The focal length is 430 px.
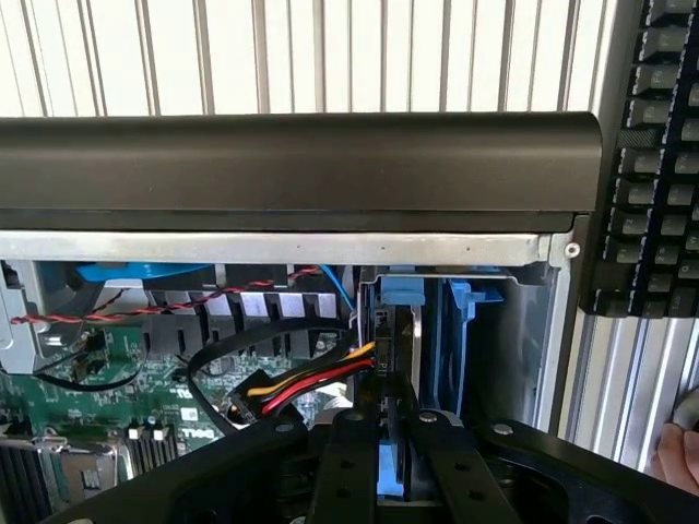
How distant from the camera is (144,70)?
299 millimetres

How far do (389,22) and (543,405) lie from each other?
0.825 feet

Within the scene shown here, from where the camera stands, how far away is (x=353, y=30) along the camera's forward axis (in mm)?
286

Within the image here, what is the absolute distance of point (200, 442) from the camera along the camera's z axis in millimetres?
357

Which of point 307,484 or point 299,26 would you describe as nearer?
point 307,484

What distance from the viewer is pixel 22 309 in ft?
0.783

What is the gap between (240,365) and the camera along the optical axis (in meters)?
0.334

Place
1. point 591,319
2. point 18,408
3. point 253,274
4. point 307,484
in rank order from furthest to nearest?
point 18,408 → point 591,319 → point 253,274 → point 307,484

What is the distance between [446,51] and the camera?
28.5 centimetres

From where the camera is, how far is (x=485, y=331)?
21.8 cm

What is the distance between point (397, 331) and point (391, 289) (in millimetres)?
22

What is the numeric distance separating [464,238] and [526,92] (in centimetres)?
20.0

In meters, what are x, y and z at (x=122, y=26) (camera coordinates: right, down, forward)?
(-0.155, -0.165, 0.292)

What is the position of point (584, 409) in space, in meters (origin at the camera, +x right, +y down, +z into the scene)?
(0.195, 0.118, 0.352)

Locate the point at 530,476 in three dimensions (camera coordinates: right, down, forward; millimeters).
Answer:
(39, 45, 91)

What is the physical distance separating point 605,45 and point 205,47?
265mm

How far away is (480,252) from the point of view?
0.142 m

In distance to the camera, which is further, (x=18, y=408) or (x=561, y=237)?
(x=18, y=408)

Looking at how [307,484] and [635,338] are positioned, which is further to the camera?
[635,338]

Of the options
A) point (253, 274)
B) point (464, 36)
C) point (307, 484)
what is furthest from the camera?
point (464, 36)

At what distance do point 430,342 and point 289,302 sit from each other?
0.249ft

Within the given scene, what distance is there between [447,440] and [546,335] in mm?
80

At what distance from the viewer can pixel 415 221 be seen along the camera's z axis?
0.140 metres
